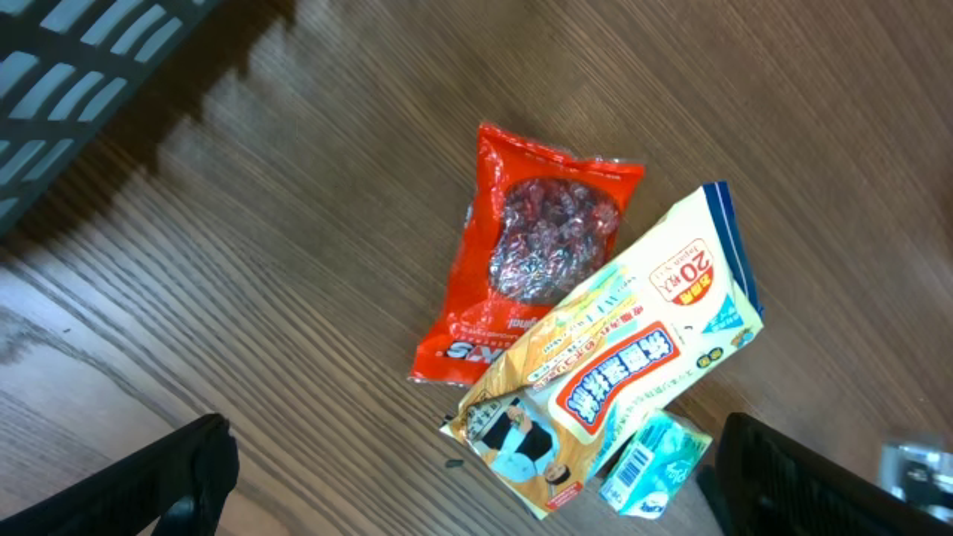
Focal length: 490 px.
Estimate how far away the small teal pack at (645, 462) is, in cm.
30.0
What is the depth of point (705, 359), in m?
0.32
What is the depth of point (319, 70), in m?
0.27
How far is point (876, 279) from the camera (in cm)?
37.0
